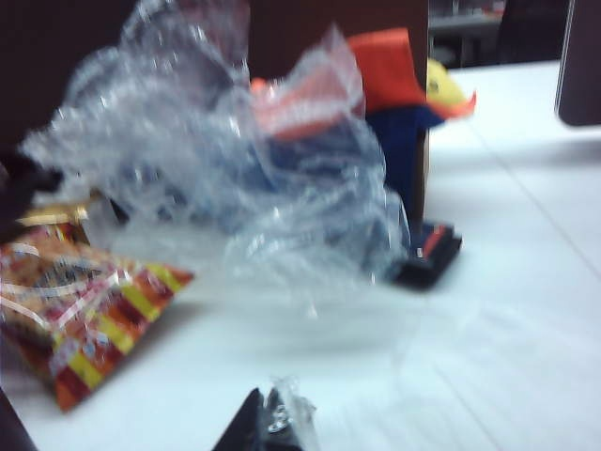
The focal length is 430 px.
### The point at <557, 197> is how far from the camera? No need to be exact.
51 cm

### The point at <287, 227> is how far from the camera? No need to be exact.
35 cm

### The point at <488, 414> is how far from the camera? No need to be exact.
26 cm

